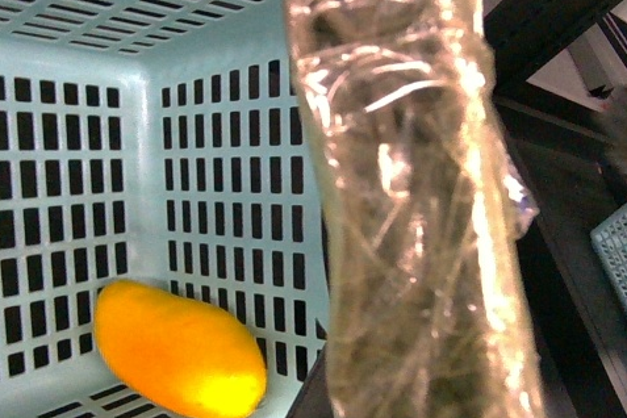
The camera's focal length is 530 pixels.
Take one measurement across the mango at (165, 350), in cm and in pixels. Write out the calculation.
Physical size ~ 10.2 cm
Edges: (93, 327), (268, 383)
Size in the image = sqrt((268 - 93)**2 + (383 - 327)**2) = 184 px
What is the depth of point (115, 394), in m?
0.28
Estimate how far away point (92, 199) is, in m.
0.31
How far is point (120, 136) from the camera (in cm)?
32.5
